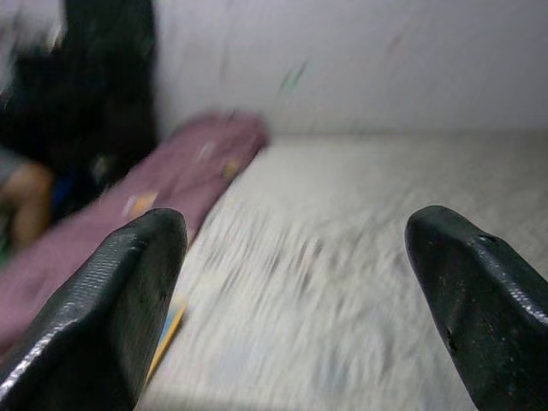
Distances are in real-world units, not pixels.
distance from the spot at pixel (221, 313) to the spot at pixel (337, 210): 0.445 metres
depth reading for the spot at pixel (233, 221): 0.920 metres
camera depth of the spot at pixel (111, 204): 1.032 metres
Distance (the spot at pixel (94, 288), the spot at pixel (493, 190)): 1.117 metres
distant one of the spot at pixel (221, 313), the spot at pixel (94, 288): the spot at pixel (221, 313)
